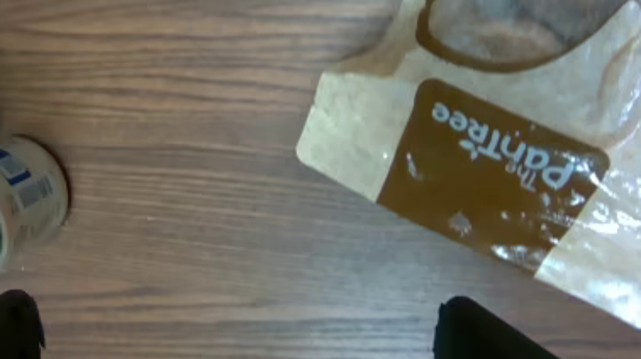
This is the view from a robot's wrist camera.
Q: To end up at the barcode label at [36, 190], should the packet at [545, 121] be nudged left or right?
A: left
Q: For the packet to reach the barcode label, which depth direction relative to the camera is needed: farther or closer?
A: farther
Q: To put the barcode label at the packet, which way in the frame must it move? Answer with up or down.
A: up
